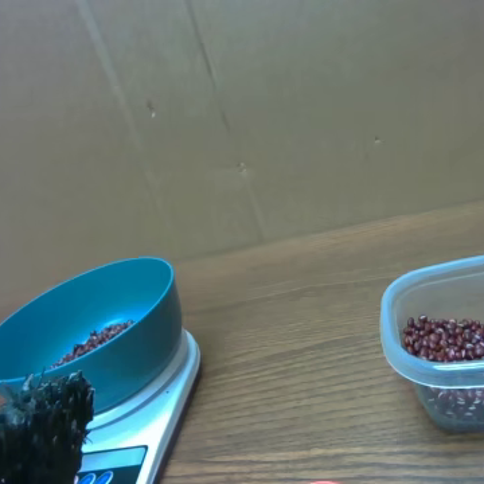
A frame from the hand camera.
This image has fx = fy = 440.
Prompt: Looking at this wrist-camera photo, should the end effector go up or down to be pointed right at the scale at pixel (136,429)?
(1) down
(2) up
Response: (1) down

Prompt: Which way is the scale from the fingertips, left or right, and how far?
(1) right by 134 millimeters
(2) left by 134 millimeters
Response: (2) left by 134 millimeters

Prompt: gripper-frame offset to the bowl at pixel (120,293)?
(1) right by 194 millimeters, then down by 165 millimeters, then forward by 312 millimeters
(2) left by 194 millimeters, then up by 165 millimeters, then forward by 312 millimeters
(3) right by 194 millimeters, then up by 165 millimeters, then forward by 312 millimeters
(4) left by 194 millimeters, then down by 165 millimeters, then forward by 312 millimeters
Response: (4) left by 194 millimeters, then down by 165 millimeters, then forward by 312 millimeters

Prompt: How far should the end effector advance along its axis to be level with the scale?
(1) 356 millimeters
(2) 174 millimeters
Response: (2) 174 millimeters

